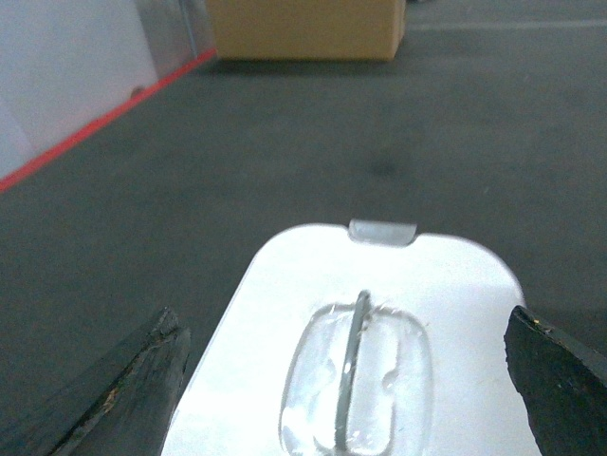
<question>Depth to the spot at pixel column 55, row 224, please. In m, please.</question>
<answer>0.469 metres</answer>
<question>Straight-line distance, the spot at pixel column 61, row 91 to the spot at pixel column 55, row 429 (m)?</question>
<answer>0.802 metres</answer>
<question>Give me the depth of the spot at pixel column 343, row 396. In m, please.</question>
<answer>0.215 metres</answer>
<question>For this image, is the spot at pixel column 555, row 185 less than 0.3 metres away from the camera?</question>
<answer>no</answer>
